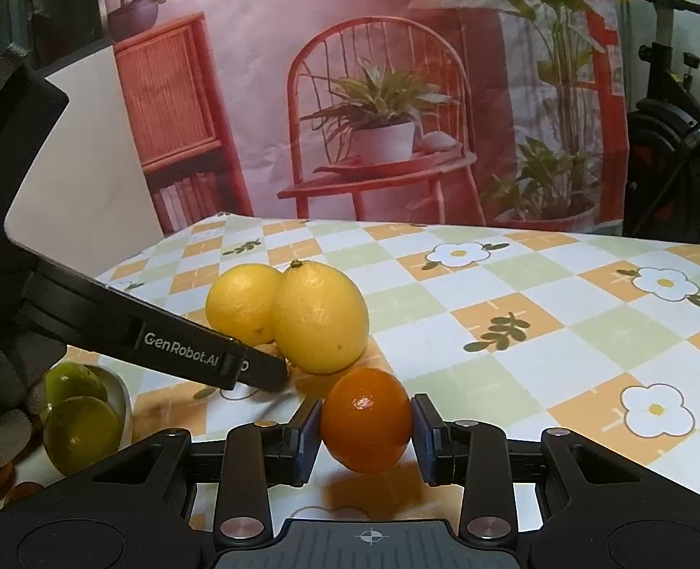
Query: At which pixel can you see any lemons, and how far away, in inches?
Result: (321, 316), 8 inches
Query: depth of the tablecloth @ (611, 341)
Result: around 8 inches
